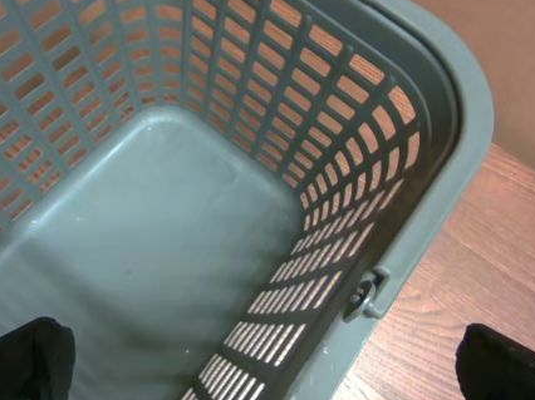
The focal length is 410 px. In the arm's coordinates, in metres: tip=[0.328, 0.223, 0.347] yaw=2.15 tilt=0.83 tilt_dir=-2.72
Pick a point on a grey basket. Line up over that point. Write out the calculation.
Grey basket: at (448, 97)
Where the gripper would land: (200, 349)
Error right in the picture ≈ 0.121 m
Error up in the picture ≈ 0.134 m
Picture right, in the arm's axes = (cos(yaw), sin(yaw)) = (cos(2.15), sin(2.15)) = (-0.547, 0.837)
Picture up, in the arm's axes = (-sin(yaw), cos(yaw)) = (-0.837, -0.547)
Move = error right * picture right + error up * picture up = 0.121 * (-0.547, 0.837) + 0.134 * (-0.837, -0.547) = (-0.178, 0.028) m
Target = tip + move = (0.328, 0.223) + (-0.178, 0.028) = (0.150, 0.251) m
Length of the move = sqrt((-0.178)^2 + 0.028^2) = 0.180 m
Lined up already (within 0.02 m)? 0.180 >= 0.02, so no
